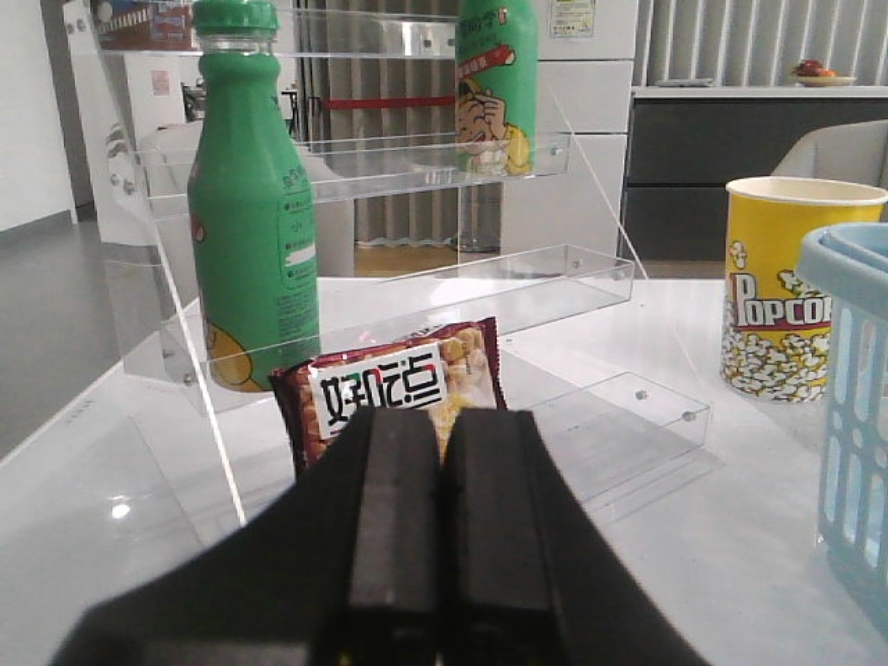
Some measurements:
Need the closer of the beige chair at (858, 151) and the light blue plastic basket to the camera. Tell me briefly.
The nearer one is the light blue plastic basket.
